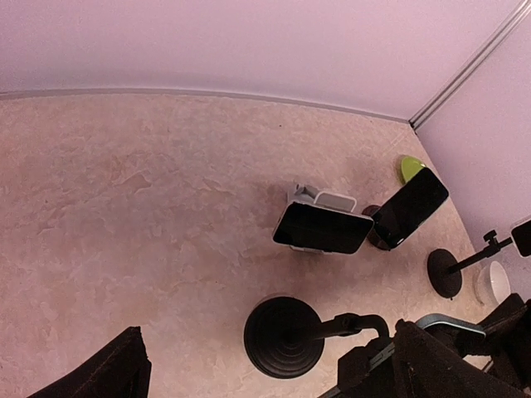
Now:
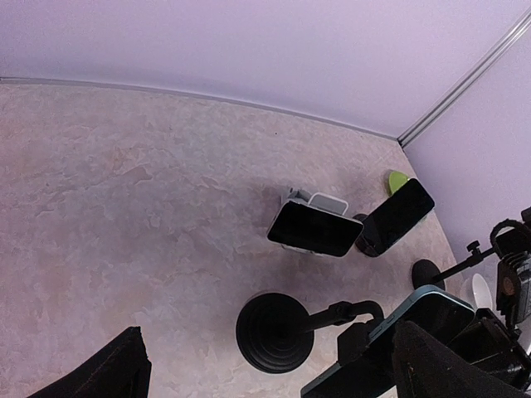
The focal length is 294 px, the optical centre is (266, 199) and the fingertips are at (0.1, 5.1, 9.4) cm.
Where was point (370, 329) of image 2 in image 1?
[371, 354]
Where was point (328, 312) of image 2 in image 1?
[334, 322]
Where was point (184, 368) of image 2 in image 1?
[192, 378]
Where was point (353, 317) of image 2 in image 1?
[359, 330]
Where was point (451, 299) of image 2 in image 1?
[455, 325]
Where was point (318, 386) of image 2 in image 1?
out of view
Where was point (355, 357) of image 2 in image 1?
[355, 384]
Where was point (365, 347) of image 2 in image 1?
[365, 375]
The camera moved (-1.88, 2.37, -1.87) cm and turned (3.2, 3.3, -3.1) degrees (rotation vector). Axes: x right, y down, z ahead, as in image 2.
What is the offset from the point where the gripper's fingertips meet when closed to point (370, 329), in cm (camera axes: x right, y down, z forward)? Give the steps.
Same point in image 1: (371, 354)
Lens distortion: too large to triangulate
Estimated depth ≈ 18.2 cm
Right of the camera ≈ 7.2 cm
Down from the camera ≈ 9.1 cm
From the fingertips = (right, down, depth) - fingertips = (7.2, 9.1, 18.2) - (0.1, 5.1, 9.4) = (7.1, 4.0, 8.8) cm
Would closing now pinch that exact spot? no
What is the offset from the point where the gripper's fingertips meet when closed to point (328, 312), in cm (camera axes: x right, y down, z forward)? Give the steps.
Same point in image 1: (334, 322)
Lens distortion: too large to triangulate
Estimated depth ≈ 27.1 cm
Right of the camera ≈ 6.2 cm
Down from the camera ≈ 11.1 cm
From the fingertips = (right, down, depth) - fingertips = (6.2, 11.1, 27.1) - (0.1, 5.1, 9.4) = (6.1, 6.0, 17.7) cm
Would closing now pinch that exact spot? no
